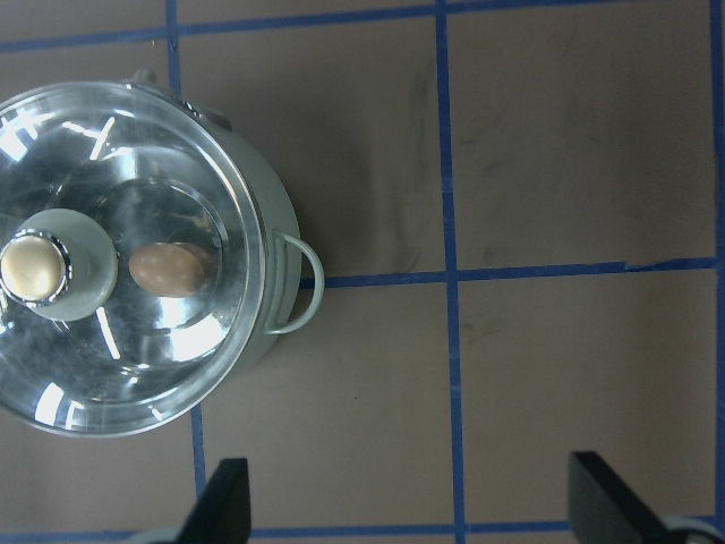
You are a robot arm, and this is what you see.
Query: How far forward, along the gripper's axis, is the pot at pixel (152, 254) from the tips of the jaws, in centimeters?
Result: 24.1
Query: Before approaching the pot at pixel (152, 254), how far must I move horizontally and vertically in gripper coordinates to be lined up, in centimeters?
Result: left: 17.3, up: 5.0
